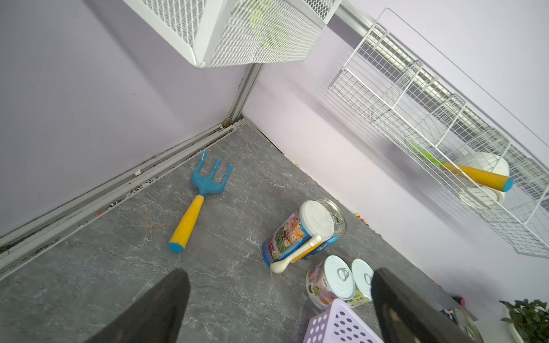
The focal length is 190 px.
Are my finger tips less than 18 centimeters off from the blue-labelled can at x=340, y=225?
No.

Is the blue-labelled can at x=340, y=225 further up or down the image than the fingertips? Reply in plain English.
In the image, the blue-labelled can at x=340, y=225 appears further up.

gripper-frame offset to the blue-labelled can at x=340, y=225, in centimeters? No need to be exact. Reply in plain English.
Measured from the fingertips in the gripper's frame, the blue-labelled can at x=340, y=225 lies 13 centimeters right, 19 centimeters down and 24 centimeters forward.

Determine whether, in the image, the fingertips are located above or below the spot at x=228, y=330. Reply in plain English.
The fingertips appear above the spot at x=228, y=330 in the image.

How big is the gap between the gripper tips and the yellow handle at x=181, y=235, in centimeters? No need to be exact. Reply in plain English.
The distance separating the yellow handle at x=181, y=235 from the fingertips is 27 centimeters.

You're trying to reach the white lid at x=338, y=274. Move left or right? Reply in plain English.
The lateral correction needed for the white lid at x=338, y=274 is to the right.

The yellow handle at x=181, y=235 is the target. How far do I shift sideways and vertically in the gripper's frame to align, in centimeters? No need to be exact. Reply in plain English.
The sideways and vertical offset from the gripper's axis to the yellow handle at x=181, y=235 is 15 centimeters left and 14 centimeters down.

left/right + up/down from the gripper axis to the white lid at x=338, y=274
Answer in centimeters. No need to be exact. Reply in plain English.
In the gripper's own frame, pointing the fingers straight at the white lid at x=338, y=274 calls for a shift of 12 centimeters right and 25 centimeters down.

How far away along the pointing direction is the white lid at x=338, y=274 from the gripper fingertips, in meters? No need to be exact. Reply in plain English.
Ignoring sideways offset, the white lid at x=338, y=274 is ahead of the fingertips along the gripper's pointing direction by 0.19 meters.

